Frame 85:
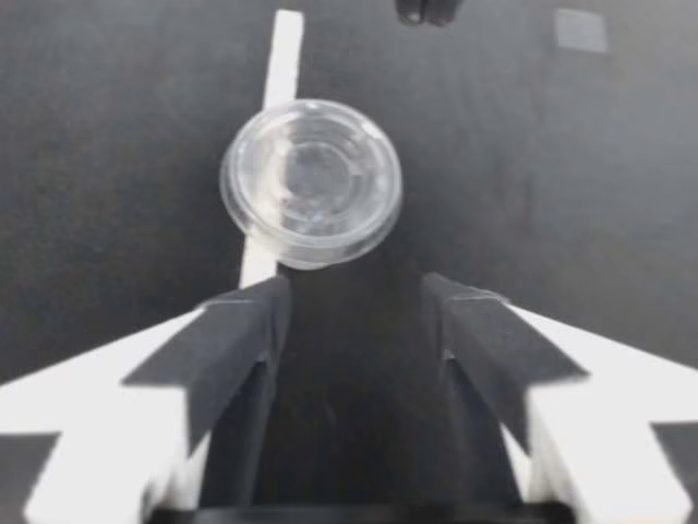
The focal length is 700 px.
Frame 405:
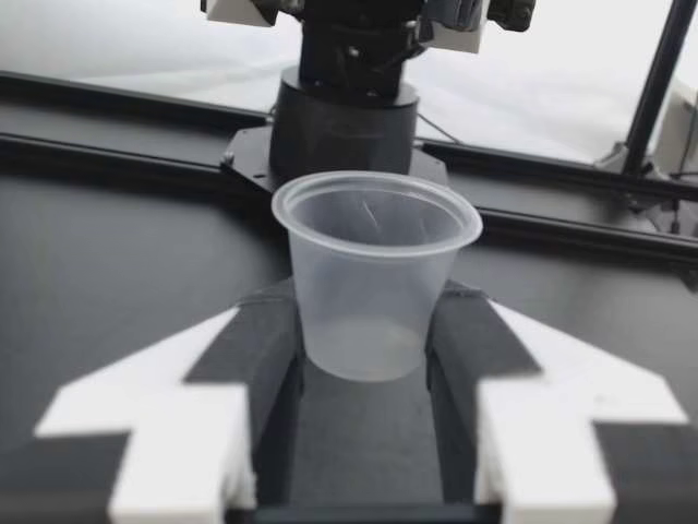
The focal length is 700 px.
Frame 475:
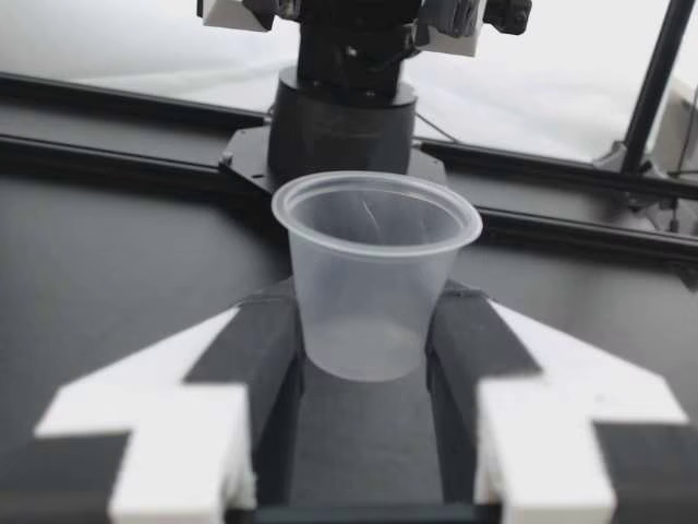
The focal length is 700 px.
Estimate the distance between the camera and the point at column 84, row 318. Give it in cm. In this image, the depth of the point at column 84, row 318 is roughly 41 cm.
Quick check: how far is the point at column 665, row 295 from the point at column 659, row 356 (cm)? The straight-line distance between the point at column 665, row 295 and the point at column 659, row 356 is 9 cm.
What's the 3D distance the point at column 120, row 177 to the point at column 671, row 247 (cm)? distance from the point at column 120, row 177 to the point at column 671, row 247 is roughly 47 cm
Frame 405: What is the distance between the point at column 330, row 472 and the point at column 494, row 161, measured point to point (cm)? The 3D distance between the point at column 330, row 472 and the point at column 494, row 161 comes to 48 cm.
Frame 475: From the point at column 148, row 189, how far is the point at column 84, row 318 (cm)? The direct distance between the point at column 148, row 189 and the point at column 84, row 318 works out to 19 cm.
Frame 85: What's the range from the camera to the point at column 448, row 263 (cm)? Seen from the camera, the point at column 448, row 263 lies at a depth of 20 cm.
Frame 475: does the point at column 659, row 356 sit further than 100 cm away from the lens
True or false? false
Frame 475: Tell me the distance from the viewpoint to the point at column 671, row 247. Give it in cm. Along the camera's viewing axis, the point at column 671, row 247 is 60 cm out.
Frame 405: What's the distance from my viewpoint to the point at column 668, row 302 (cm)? The point at column 668, row 302 sits 53 cm from the camera.
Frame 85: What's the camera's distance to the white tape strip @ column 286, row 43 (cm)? By my estimate, the white tape strip @ column 286, row 43 is 23 cm from the camera.
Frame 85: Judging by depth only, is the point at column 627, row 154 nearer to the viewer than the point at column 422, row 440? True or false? false
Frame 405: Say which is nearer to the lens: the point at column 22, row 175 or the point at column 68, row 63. In the depth comparison of the point at column 22, row 175 and the point at column 68, row 63, the closer one is the point at column 22, row 175.
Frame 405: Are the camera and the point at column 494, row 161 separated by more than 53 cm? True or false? true
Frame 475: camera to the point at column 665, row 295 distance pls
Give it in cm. The estimated depth of the point at column 665, row 295 from the camera is 54 cm.
